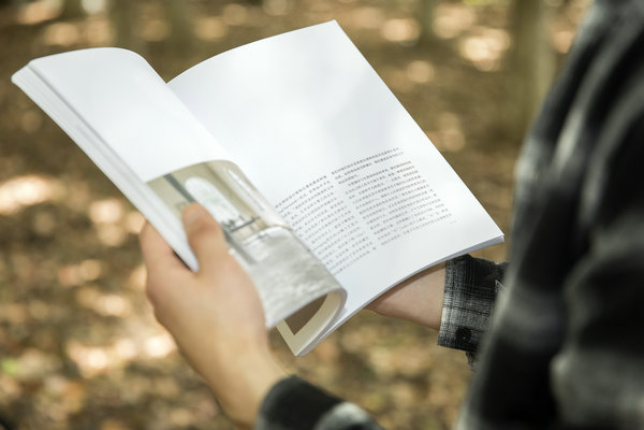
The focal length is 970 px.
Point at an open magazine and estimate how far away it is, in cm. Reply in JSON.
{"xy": [274, 168], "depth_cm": 73.8}
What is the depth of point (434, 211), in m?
0.740
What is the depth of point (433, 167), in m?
0.765
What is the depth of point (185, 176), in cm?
64.8
